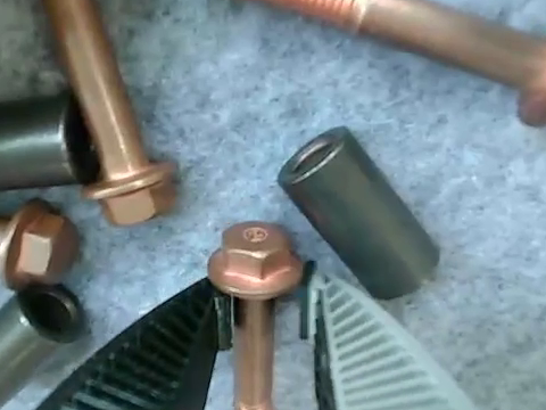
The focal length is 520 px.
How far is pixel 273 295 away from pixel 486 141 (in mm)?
53

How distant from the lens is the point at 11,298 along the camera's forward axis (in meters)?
0.11

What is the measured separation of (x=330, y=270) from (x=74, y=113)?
0.06 metres

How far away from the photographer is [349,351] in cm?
9.3

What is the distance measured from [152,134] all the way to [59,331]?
0.05 meters

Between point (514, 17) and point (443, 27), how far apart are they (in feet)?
0.06

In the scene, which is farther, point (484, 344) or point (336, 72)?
point (484, 344)

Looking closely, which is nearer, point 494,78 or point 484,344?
point 494,78

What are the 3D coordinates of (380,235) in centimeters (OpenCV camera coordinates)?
(2.0, 0.6, 9.9)

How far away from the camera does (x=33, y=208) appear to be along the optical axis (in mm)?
101

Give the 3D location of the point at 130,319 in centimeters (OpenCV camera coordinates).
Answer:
(-3.4, 2.7, 12.1)

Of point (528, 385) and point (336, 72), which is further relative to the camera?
point (528, 385)

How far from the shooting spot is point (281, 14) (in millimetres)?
94

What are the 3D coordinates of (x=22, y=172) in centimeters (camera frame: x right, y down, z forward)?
(-4.4, -0.6, 8.8)

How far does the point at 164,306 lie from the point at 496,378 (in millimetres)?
85

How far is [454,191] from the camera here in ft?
0.36

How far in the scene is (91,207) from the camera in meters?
0.11

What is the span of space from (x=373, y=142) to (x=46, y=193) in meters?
0.07

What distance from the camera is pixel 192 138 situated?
10.3cm

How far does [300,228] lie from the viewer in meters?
0.11

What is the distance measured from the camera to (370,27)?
0.292 ft
